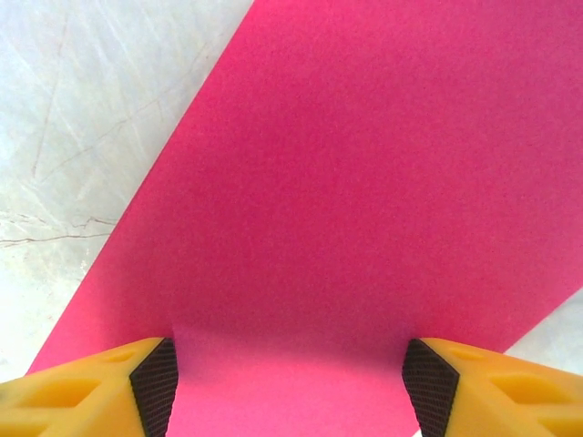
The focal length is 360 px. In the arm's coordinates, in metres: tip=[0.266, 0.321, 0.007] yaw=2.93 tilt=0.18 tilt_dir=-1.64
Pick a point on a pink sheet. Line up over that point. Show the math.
Pink sheet: at (363, 188)
Where the gripper would land: (292, 354)
Gap right in the image ≈ 0.016 m
Gap up in the image ≈ 0.043 m
Image right, in the arm's axes = (cos(yaw), sin(yaw)) = (cos(2.93), sin(2.93)) = (-0.978, 0.210)
Image up, in the arm's axes = (-sin(yaw), cos(yaw)) = (-0.210, -0.978)
Move = gap right × image right + gap up × image up = 0.016 × (-0.978, 0.210) + 0.043 × (-0.210, -0.978) = (-0.025, -0.039) m
Goal = tip + move = (0.266, 0.321) + (-0.025, -0.039) = (0.241, 0.282) m
Length of the move = √((-0.025)² + (-0.039)²) = 0.046 m
Lined up to begin with (within 0.02 m)? 0.046 ≥ 0.02, so no
